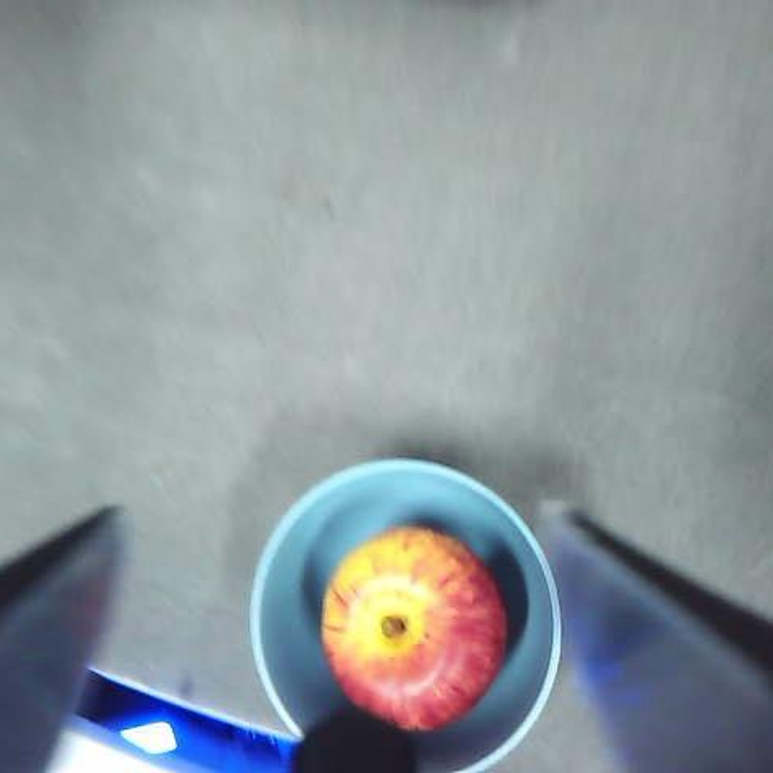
(1) what's the in-plane offset to the apple from the tool tip's line
Tell me briefly.
Solution: Approximately 1.1 inches to the right and 4.2 inches down.
(2) left or right to line up w/ the blue bowl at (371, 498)? Tell me briefly.
Solution: For the blue bowl, it's right.
